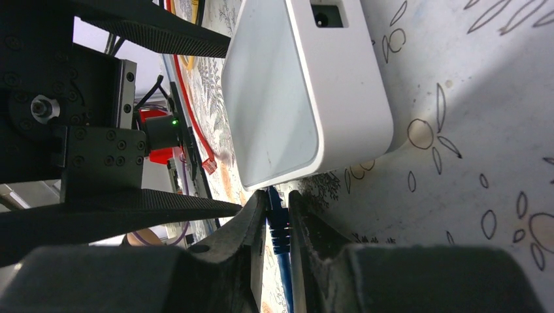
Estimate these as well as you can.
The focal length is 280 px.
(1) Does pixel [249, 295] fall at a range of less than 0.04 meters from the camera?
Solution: Nope.
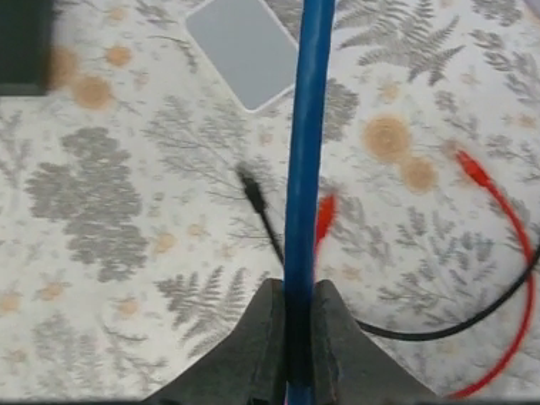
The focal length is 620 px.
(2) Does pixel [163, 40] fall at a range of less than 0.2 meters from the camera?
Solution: Nope.
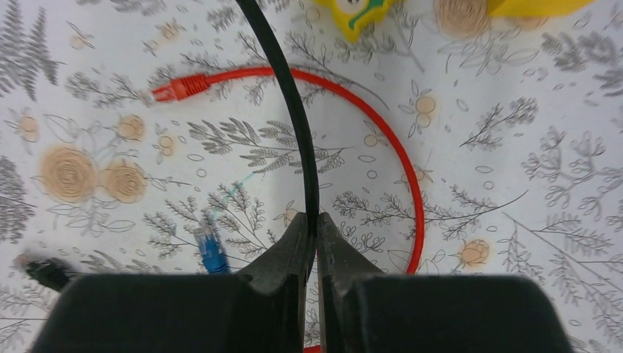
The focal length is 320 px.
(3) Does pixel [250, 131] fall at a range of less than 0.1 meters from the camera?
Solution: Nope.
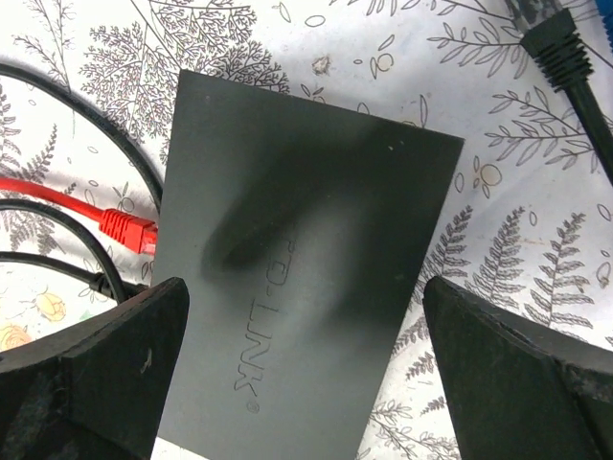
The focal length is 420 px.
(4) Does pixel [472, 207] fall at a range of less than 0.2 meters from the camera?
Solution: Yep.
